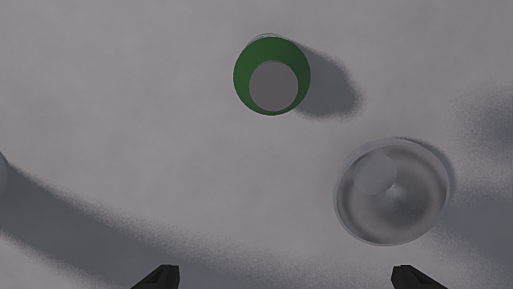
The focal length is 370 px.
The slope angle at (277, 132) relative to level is 0°.
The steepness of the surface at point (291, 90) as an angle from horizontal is 0°.
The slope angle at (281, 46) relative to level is 61°.
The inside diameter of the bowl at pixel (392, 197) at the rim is 98 millimetres.
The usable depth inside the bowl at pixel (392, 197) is 51 millimetres.
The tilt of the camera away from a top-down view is 18°.
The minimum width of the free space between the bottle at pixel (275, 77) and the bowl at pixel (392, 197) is 76 millimetres.
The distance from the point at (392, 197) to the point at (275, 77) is 225 millimetres.
